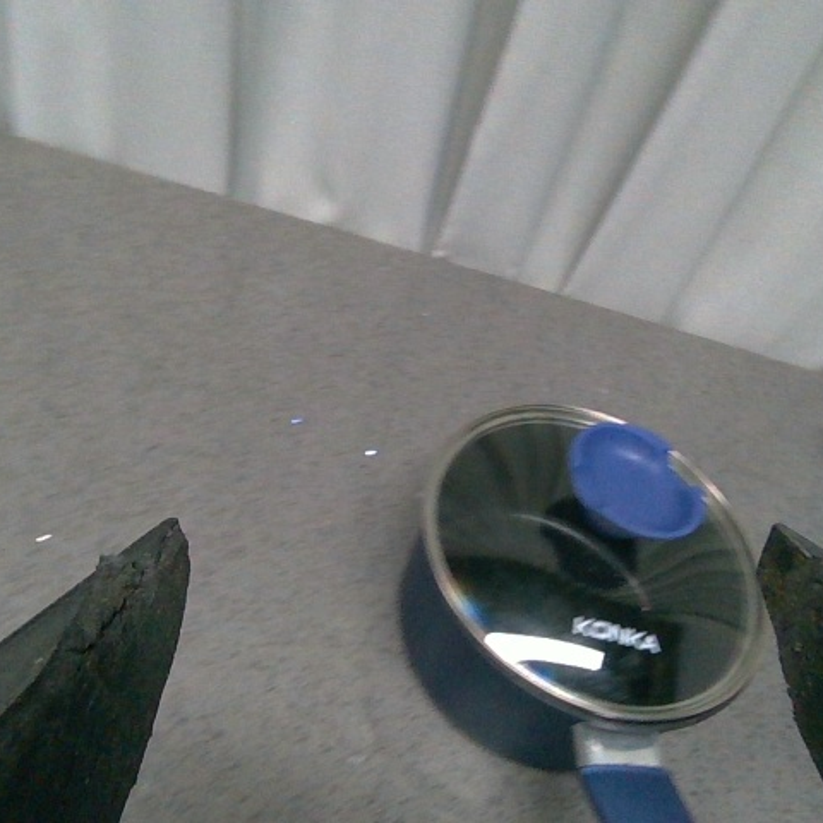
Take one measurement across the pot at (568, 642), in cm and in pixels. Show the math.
True size ~ 15.0 cm
Edge pixels: (422, 533), (746, 680)
Size in pixels = sqrt((746 - 422)**2 + (680 - 533)**2) = 356 px
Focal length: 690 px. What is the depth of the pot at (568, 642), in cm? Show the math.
Distance from the camera = focal length * true size / size in pixels = 690 * 15.0 / 356 = 29.1 cm
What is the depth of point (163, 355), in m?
0.465
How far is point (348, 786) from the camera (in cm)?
30.5
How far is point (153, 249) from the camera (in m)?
0.543
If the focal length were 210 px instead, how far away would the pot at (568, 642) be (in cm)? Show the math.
Distance from the camera = focal length * true size / size in pixels = 210 * 15.0 / 356 = 8.8 cm
